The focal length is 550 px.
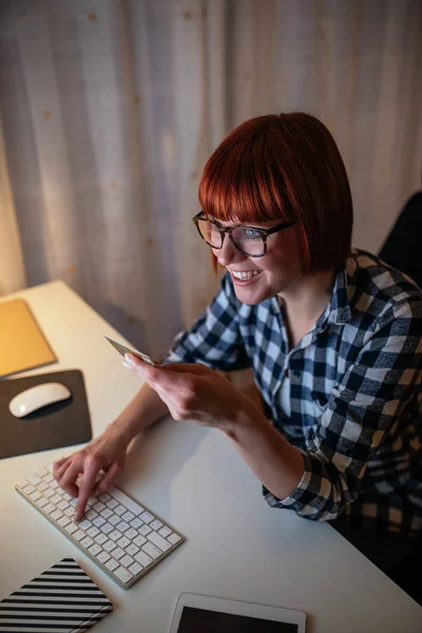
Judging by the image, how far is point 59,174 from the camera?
4.69 ft

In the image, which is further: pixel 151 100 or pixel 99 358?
pixel 151 100

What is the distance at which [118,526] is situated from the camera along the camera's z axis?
0.77m

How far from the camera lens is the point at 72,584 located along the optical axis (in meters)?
0.69

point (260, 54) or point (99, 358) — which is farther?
point (260, 54)

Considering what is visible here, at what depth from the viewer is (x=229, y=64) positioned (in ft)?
5.22

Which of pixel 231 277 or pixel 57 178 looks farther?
pixel 57 178

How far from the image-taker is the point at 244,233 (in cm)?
83

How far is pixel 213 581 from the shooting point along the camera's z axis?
70 centimetres

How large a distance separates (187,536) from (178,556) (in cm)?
3

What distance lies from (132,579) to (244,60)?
1.40 m

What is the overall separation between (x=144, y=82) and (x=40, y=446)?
1.00 metres

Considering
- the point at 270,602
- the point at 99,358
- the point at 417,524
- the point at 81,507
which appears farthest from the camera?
the point at 99,358

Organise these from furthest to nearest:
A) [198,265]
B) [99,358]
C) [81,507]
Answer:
[198,265] > [99,358] > [81,507]

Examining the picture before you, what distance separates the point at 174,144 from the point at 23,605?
124cm

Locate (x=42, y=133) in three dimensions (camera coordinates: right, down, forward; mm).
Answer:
(-415, -452, 1366)

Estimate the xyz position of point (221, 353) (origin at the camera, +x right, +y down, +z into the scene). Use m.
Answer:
(0.02, 0.08, 1.15)

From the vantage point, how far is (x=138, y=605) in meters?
0.67

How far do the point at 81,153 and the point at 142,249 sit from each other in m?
0.32

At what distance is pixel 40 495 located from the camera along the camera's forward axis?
0.83m

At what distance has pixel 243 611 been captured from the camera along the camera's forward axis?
2.15 feet

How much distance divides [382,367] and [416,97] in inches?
56.9

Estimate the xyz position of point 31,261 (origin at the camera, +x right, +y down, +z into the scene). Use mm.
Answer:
(-484, -149, 1490)
